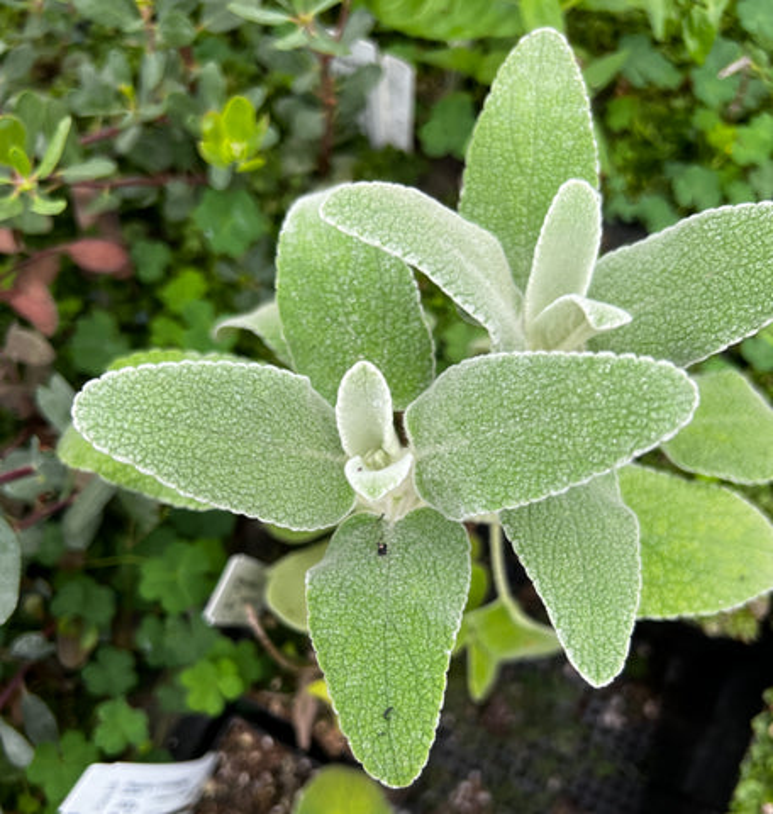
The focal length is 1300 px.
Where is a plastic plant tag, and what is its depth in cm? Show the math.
Pixel: (383, 95)
Endpoints: (363, 39), (405, 151)
Apparent size = sqrt((405 - 363)^2 + (151 - 39)^2) = 120 px
Actual size: about 5.1 cm
Distance = focal length * actual size / apparent size = 1300 * 5.1 / 120 = 55.2 cm
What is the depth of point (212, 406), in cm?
37.6
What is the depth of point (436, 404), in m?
0.39
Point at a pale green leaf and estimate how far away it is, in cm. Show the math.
Pixel: (538, 424)
Endpoints: (416, 455), (694, 387)
Apparent size = sqrt((694 - 416)^2 + (455 - 387)^2) = 286 px
Actual size: about 8.0 cm
Distance = focal length * actual size / apparent size = 1300 * 8.0 / 286 = 36.4 cm
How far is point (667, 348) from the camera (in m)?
0.40
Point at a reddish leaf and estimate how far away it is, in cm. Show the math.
Pixel: (99, 256)
Endpoints: (60, 246), (127, 265)
Apparent size = sqrt((127 - 60)^2 + (265 - 246)^2) = 70 px
Actual size: about 2.8 cm
Distance = focal length * actual size / apparent size = 1300 * 2.8 / 70 = 52.0 cm
